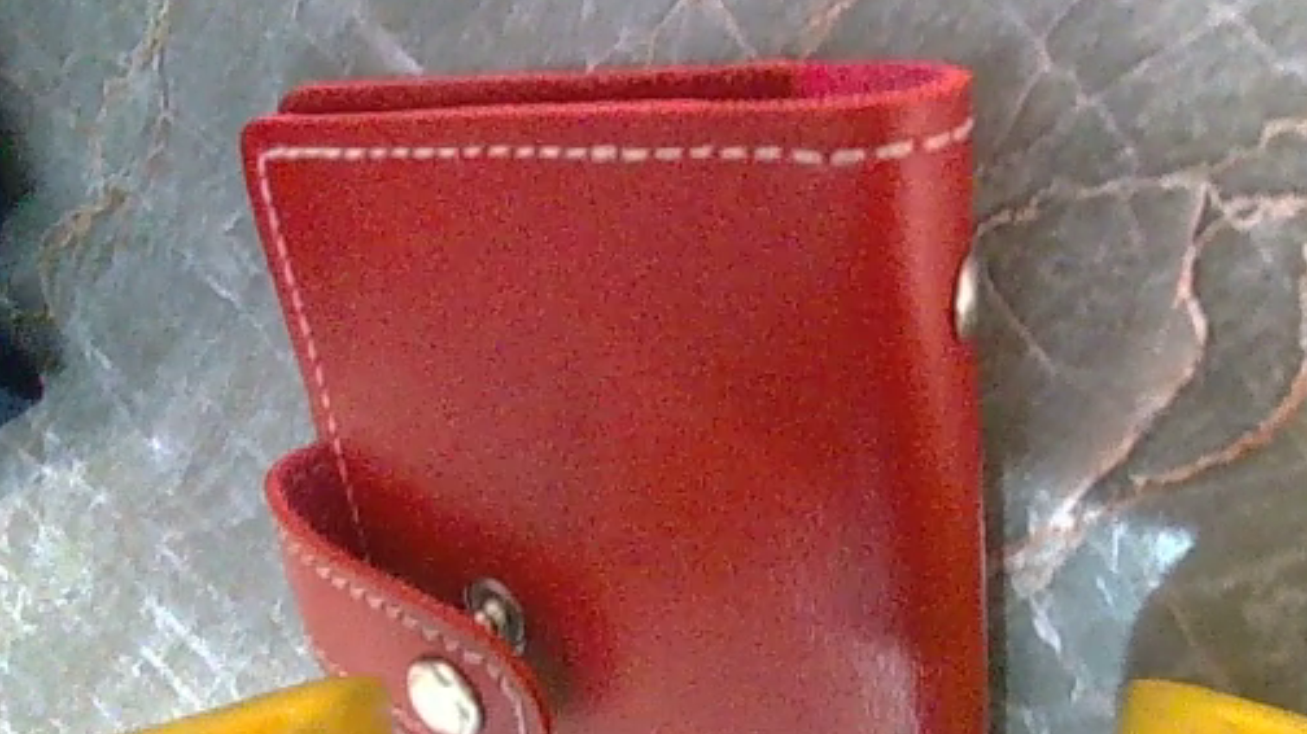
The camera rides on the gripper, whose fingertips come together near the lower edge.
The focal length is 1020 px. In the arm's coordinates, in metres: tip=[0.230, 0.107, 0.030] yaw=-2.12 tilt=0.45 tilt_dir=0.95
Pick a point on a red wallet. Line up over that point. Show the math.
Red wallet: at (641, 486)
Spot straight below the gripper: (765, 717)
Offset right in the picture ≈ -0.012 m
Offset up in the picture ≈ 0.022 m
Picture right, in the arm's axes = (cos(yaw), sin(yaw)) = (cos(-2.12), sin(-2.12)) = (-0.522, -0.853)
Picture up, in the arm's axes = (-sin(yaw), cos(yaw)) = (0.853, -0.522)
Move = offset right × picture right + offset up × picture up = -0.012 × (-0.522, -0.853) + 0.022 × (0.853, -0.522) = (0.025, -0.001) m
Target = tip + move = (0.230, 0.107) + (0.025, -0.001) = (0.255, 0.106) m
Distance to move = √(0.025² + (-0.001)²) = 0.025 m
Already lined up (within 0.02 m)? 0.025 ≥ 0.02, so no
